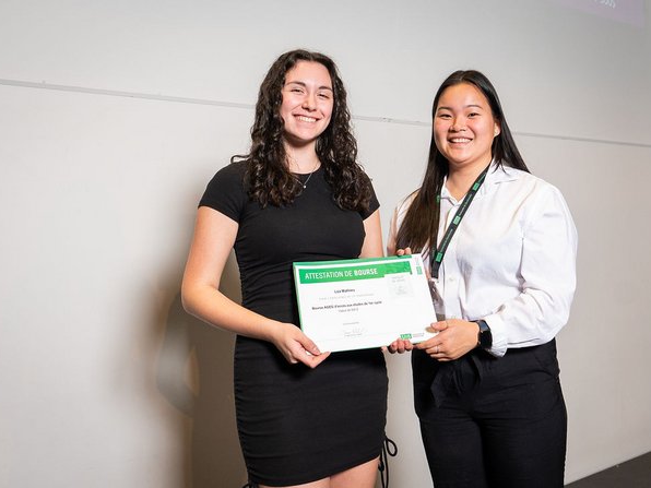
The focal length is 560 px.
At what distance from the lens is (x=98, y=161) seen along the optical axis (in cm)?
183

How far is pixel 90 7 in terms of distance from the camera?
1.81m

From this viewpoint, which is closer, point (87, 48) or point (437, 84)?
point (87, 48)

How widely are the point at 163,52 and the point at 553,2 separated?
2.25 meters

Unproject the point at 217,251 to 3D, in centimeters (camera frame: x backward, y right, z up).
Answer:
(-129, -25, -2)

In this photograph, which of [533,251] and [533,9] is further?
[533,9]

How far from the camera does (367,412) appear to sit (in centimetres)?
135

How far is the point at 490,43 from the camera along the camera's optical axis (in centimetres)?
285

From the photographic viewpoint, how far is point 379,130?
2463 mm

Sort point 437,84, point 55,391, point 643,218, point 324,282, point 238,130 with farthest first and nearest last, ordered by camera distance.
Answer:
1. point 643,218
2. point 437,84
3. point 238,130
4. point 55,391
5. point 324,282

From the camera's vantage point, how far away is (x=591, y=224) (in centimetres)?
317

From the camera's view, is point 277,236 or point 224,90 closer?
point 277,236

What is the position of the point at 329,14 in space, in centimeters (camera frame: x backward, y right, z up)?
(-234, 2, 96)

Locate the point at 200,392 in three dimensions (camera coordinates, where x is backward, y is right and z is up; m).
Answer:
(-2.04, -0.46, -0.54)

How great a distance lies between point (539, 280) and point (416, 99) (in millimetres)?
1445

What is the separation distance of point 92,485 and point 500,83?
8.37 feet

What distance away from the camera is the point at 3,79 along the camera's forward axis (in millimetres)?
1687

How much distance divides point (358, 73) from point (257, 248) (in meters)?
1.37

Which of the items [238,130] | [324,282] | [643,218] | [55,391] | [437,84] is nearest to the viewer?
[324,282]

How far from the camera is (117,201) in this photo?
1.87 meters

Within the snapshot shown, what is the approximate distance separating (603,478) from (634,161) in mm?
1861

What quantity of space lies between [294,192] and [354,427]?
1.89 ft

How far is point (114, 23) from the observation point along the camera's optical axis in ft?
6.06
